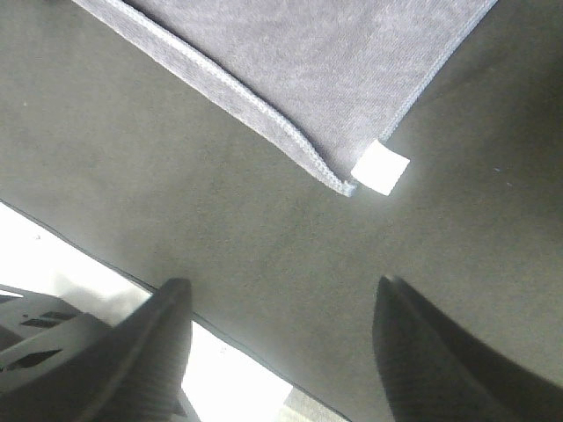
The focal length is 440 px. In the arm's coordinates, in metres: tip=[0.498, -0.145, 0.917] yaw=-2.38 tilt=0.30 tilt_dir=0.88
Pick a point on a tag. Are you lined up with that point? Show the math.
Tag: at (380, 168)
Spot straight below the gripper: (355, 145)
Error right in the picture ≈ 0.016 m
Error up in the picture ≈ -0.012 m
Picture right, in the arm's axes = (cos(yaw), sin(yaw)) = (cos(-2.38), sin(-2.38)) = (-0.724, -0.690)
Picture up, in the arm's axes = (-sin(yaw), cos(yaw)) = (0.690, -0.724)
Move = error right * picture right + error up * picture up = 0.016 * (-0.724, -0.690) + (-0.012) * (0.690, -0.724) = (-0.020, -0.002) m
Target = tip + move = (0.498, -0.145) + (-0.020, -0.002) = (0.478, -0.147) m
Distance to move = sqrt((-0.020)^2 + (-0.002)^2) = 0.02010 m
Lined up (within 0.02 m)? 0.02010 >= 0.02, so no
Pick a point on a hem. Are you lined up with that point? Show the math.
Hem: at (274, 121)
Spot straight below the gripper: (355, 145)
Error right in the picture ≈ -0.051 m
Error up in the picture ≈ 0.012 m
Picture right, in the arm's axes = (cos(yaw), sin(yaw)) = (cos(-2.38), sin(-2.38)) = (-0.724, -0.690)
Picture up, in the arm's axes = (-sin(yaw), cos(yaw)) = (0.690, -0.724)
Move = error right * picture right + error up * picture up = -0.051 * (-0.724, -0.690) + 0.012 * (0.690, -0.724) = (0.045, 0.027) m
Target = tip + move = (0.498, -0.145) + (0.045, 0.027) = (0.543, -0.118) m
Distance to move = sqrt(0.045^2 + 0.027^2) = 0.052 m
Lined up (within 0.02 m)? 0.052 >= 0.02, so no
